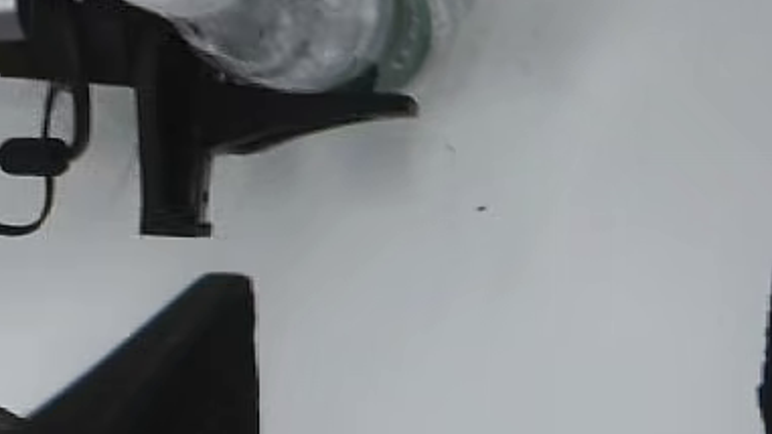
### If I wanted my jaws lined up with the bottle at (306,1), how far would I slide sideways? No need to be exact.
Maybe 58 mm left.

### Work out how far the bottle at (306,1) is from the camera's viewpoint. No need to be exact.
It's about 299 mm away.

